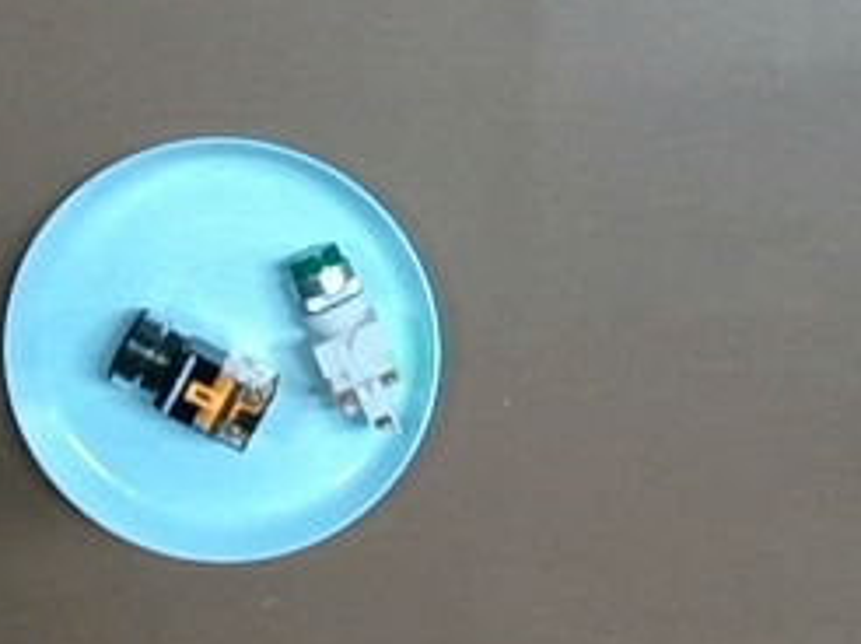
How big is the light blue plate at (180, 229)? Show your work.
Real size ≈ 18.6 cm
Edge pixels: (5, 350), (439, 350)
Size in pixels = 439 − 5 = 434 px
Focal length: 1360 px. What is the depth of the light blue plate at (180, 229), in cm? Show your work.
Distance from the camera = focal length × real size ÷ size in pixels = 1360 × 18.6 ÷ 434 = 58.3 cm
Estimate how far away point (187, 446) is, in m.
0.596
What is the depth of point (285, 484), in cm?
60.0
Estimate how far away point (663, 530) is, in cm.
61.1
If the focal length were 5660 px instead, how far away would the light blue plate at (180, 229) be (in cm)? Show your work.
Distance from the camera = focal length × real size ÷ size in pixels = 5660 × 18.6 ÷ 434 = 242.6 cm
